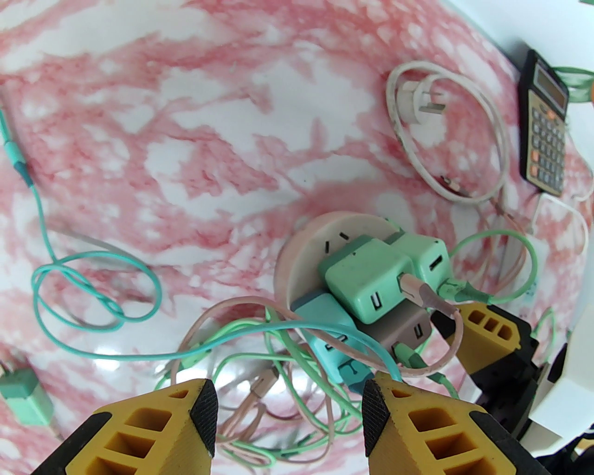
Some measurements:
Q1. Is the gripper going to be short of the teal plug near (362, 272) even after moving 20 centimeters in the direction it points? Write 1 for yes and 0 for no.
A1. 0

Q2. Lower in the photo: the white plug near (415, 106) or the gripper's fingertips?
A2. the gripper's fingertips

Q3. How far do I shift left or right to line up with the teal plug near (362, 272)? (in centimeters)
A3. 4.8 centimeters to the right

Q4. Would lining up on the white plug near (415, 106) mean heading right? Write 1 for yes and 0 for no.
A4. 1

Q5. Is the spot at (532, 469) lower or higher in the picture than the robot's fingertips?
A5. lower

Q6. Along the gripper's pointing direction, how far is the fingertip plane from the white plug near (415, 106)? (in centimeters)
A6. 16.5 centimeters

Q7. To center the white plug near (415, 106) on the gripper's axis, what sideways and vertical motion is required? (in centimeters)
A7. 10.9 centimeters to the right, then 7.7 centimeters up

